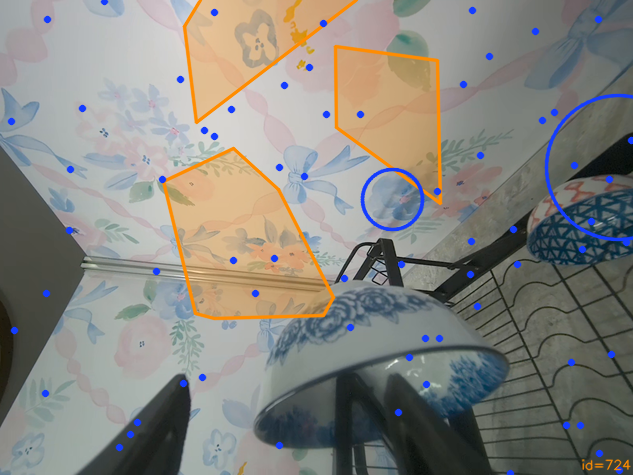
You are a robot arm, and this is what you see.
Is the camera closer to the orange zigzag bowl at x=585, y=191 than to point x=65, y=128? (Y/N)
Y
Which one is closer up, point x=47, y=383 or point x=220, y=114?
point x=220, y=114
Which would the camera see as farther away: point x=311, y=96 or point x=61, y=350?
point x=61, y=350
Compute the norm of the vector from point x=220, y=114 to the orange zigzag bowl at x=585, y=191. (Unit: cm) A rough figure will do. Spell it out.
forty-six centimetres
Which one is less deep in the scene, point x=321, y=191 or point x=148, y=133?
point x=148, y=133
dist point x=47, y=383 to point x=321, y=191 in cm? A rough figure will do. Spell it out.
seventy-six centimetres
